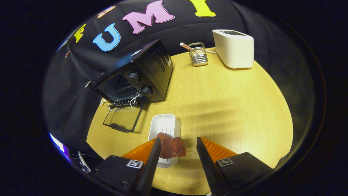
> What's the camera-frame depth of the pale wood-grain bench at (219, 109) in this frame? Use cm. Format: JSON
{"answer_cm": 23.6}
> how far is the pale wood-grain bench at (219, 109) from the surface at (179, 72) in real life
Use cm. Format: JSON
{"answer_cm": 28.4}
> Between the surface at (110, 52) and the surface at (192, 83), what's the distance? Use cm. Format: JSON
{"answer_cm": 82.3}
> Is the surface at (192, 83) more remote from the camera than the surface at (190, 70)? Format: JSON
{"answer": false}
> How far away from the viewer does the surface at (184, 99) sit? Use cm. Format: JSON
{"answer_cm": 31.1}
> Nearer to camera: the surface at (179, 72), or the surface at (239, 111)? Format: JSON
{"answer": "surface at (239, 111)"}
